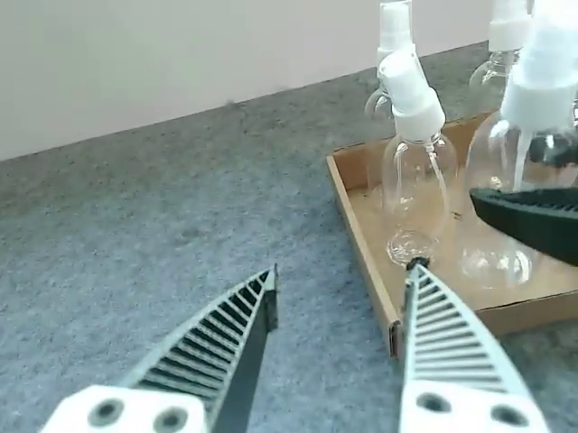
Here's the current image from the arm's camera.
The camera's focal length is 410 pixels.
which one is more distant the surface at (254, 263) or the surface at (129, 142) surface at (129, 142)
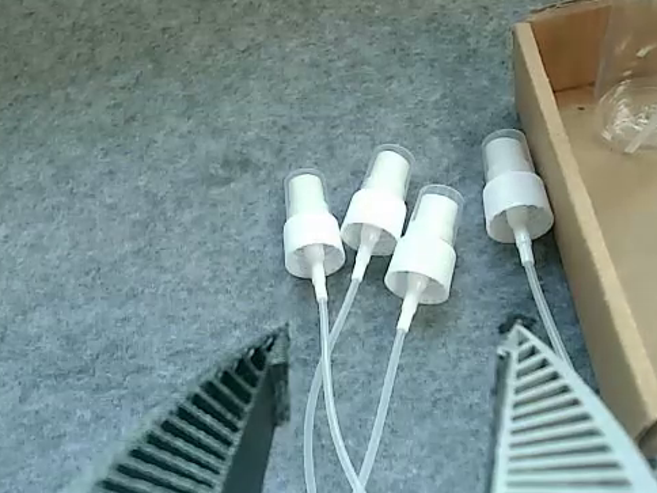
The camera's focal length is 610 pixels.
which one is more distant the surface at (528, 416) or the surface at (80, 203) surface at (80, 203)
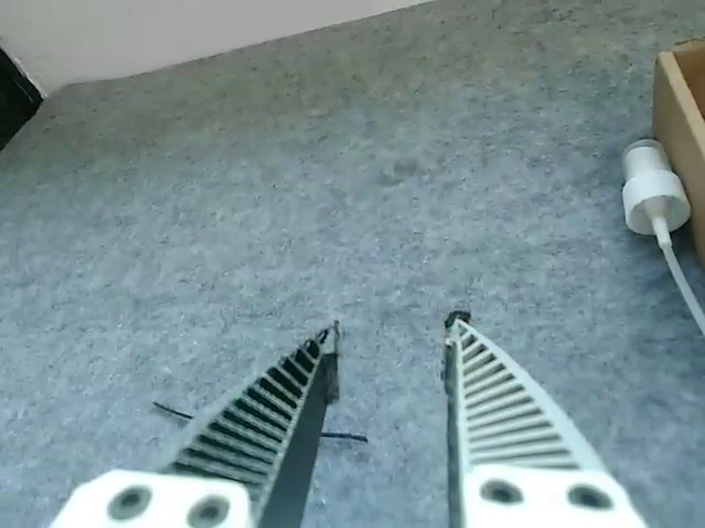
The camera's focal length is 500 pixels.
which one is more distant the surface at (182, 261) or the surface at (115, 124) surface at (115, 124)
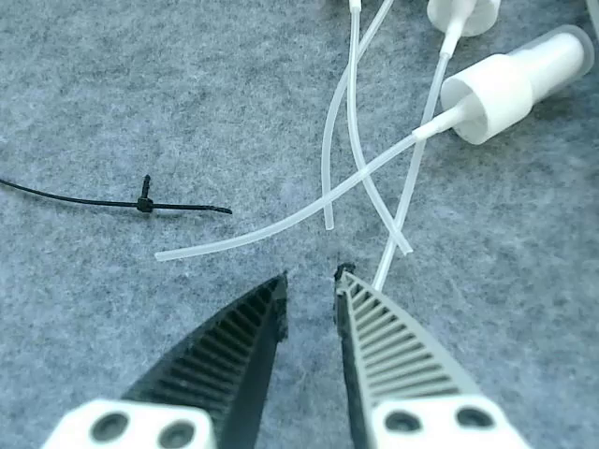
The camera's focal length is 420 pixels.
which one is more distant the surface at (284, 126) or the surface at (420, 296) surface at (284, 126)
